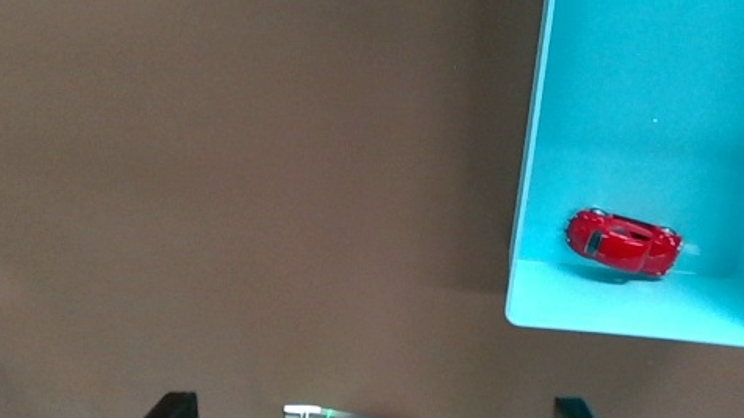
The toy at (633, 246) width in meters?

0.046 m

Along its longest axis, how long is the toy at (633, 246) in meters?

0.101 m

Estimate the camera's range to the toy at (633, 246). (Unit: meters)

0.543 m

